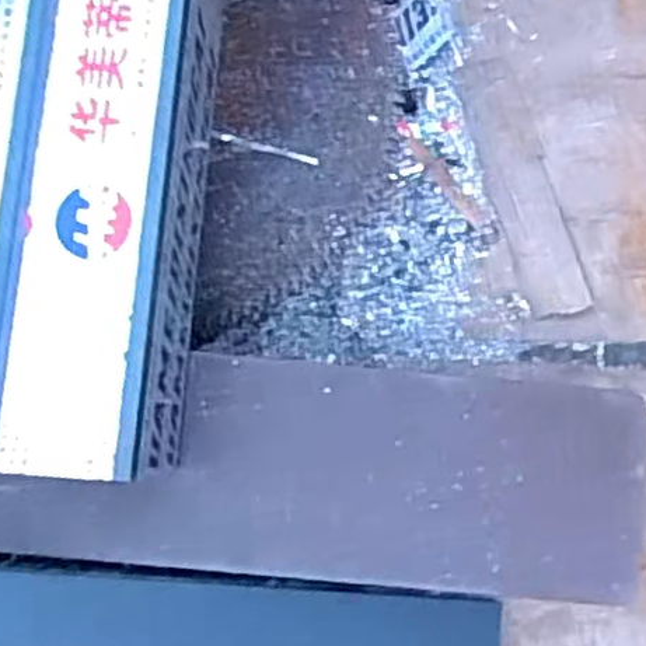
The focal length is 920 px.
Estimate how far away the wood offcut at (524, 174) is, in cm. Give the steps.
Opposite edges: (477, 62), (564, 316)
Real span ≈ 13.2 cm
Span in the image = sqrt((564 - 477)^2 + (316 - 62)^2) = 268 px
Distance = focal length * real span / span in the image = 920 * 13.2 / 268 = 45.3 cm
